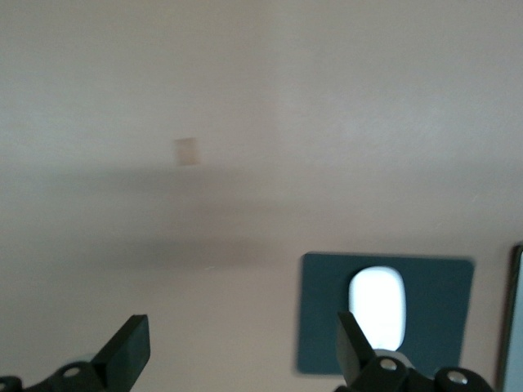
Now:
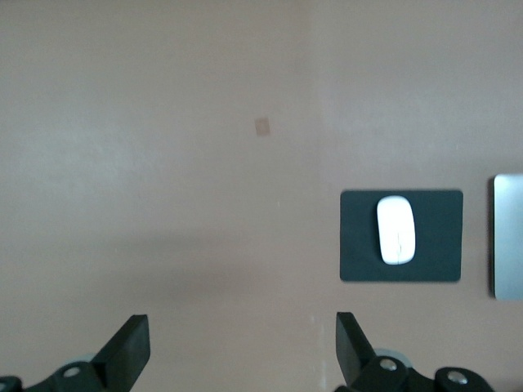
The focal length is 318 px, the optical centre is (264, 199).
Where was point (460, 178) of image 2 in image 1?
[474, 242]
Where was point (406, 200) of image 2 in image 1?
[396, 272]
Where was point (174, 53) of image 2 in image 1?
[45, 22]
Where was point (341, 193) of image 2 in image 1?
[305, 257]
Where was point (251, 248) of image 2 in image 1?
[169, 327]
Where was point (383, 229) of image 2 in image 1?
[359, 313]
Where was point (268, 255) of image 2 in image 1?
[194, 337]
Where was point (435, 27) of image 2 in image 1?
[463, 10]
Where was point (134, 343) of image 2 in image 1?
on the gripper
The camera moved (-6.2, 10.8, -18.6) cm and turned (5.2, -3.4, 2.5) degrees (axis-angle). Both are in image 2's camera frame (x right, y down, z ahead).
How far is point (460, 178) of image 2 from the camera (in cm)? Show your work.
Same point in image 1: (474, 242)
Lens distortion: small
Without the rotation = (474, 242) rotated by (-5.2, 3.4, -2.5) degrees = (508, 264)
Parallax in y = 264 - 178 = 86 px
Pixels from centre = 264 - 199 = 65 px
Depth = (focal length * move down - pixels from centre * move ahead) / parallax = (318 * 10.8 - 65 * (-18.6)) / 86 = (3434.4 - (-1209)) / 86 = 4643.4 / 86 = 54.0 cm
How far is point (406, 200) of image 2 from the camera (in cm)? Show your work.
Same point in image 1: (396, 272)
Lens distortion: small
Without the rotation = (396, 272) rotated by (-5.2, 3.4, -2.5) degrees = (426, 299)
Parallax in y = 299 - 200 = 99 px
Pixels from centre = 299 - 199 = 100 px
Depth = (focal length * move down - pixels from centre * move ahead) / parallax = (318 * 10.8 - 100 * (-18.6)) / 99 = (3434.4 - (-1860)) / 99 = 5294.4 / 99 = 53.5 cm
